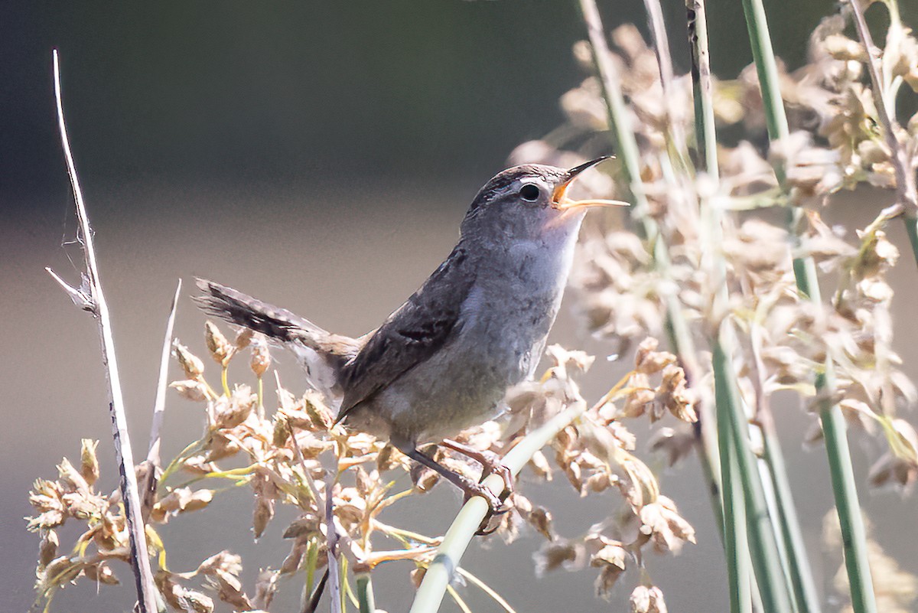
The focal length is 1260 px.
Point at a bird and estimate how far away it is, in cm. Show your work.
Pixel: (445, 325)
Edges: (331, 405), (614, 200)
Apparent size = √((614 − 331)² + (405 − 200)²) = 349 px
True size ≈ 9.0 cm
Distance from the camera = focal length × true size / apparent size = 1260 × 9.0 / 349 = 32.5 cm
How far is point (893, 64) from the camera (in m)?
0.21
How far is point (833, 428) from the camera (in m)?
0.21
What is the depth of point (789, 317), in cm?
19.0
